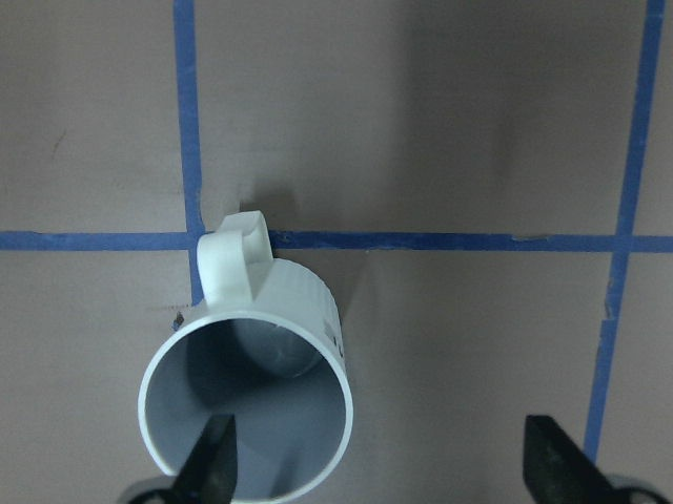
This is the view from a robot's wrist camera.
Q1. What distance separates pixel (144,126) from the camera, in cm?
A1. Around 24.2 centimetres.

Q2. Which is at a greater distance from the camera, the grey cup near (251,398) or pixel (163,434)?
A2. The farther one is the grey cup near (251,398).

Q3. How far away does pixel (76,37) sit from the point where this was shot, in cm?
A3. Its depth is about 23.1 centimetres.

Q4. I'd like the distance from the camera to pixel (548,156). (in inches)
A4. Pixel (548,156) sits about 10.0 inches away.

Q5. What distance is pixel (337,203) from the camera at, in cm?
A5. Roughly 25.6 centimetres.

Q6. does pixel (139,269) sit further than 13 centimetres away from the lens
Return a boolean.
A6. True

